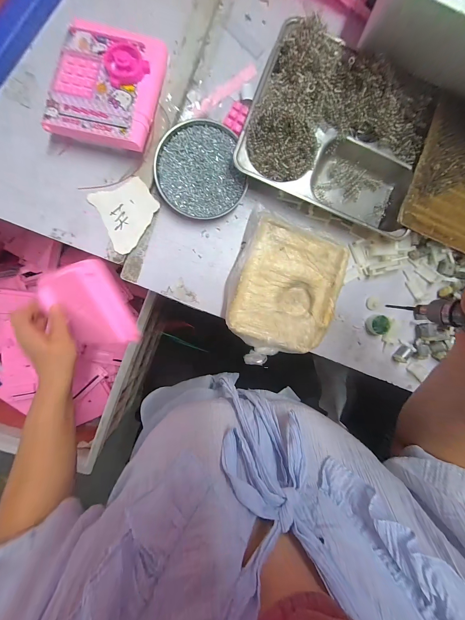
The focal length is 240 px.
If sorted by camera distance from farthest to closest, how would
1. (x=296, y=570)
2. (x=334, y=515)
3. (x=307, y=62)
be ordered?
(x=307, y=62)
(x=334, y=515)
(x=296, y=570)

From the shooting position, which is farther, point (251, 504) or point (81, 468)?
point (81, 468)

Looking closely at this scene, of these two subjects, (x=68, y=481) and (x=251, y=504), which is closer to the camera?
(x=251, y=504)

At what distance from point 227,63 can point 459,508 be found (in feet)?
2.008

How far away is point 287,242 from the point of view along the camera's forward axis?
35.4 centimetres

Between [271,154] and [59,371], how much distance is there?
1.478 ft

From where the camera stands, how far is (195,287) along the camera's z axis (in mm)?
382

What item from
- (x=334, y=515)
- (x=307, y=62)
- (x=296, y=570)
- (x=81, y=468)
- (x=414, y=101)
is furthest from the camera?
(x=81, y=468)

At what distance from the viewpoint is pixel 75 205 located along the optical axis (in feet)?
1.166

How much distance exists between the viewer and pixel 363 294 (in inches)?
15.71

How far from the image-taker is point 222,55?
0.356 metres

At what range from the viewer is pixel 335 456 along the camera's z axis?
0.850 ft

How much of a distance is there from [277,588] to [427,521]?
14.7cm

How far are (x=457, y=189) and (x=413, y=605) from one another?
0.475 metres

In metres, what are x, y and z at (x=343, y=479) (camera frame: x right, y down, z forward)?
(0.111, 0.168, 0.233)

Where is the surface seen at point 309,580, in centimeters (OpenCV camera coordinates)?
(5.5, 19.1, 16.6)

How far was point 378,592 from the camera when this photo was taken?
6.13 inches

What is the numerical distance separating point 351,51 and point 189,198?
29.4 cm

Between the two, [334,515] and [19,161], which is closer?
[334,515]

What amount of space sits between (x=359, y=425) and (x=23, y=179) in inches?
38.30

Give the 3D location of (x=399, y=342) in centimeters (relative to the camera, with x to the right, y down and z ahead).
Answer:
(28.6, 5.6, 40.3)

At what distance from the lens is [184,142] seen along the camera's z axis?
34.6cm

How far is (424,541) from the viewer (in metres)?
0.197
